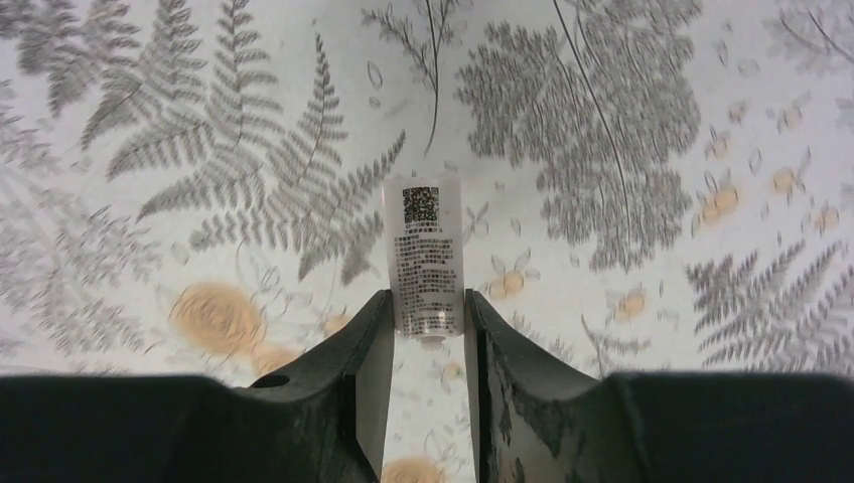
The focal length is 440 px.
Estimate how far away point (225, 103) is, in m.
0.155
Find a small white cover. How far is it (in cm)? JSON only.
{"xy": [427, 247], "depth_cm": 13.6}
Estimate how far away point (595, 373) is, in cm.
22.5
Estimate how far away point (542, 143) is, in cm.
16.8
